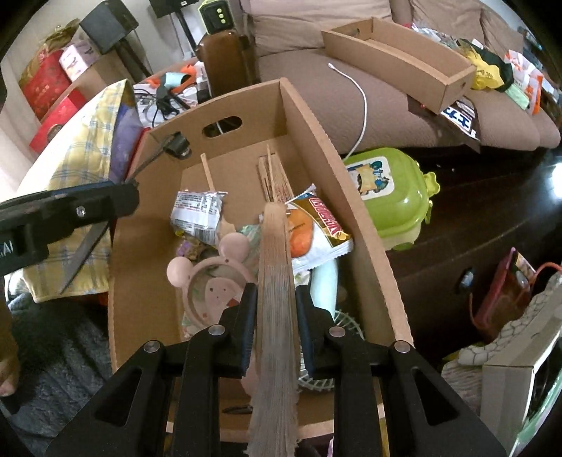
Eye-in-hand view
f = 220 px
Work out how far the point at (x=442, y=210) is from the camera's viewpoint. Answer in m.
0.630 meters
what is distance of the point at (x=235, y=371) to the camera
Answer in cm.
6.3 centimeters
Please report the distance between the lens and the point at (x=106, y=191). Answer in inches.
3.5 inches
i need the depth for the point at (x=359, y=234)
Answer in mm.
144 millimeters
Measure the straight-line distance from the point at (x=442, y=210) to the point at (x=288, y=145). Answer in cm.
67.0 centimeters
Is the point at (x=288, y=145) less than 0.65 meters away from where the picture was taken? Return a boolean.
true
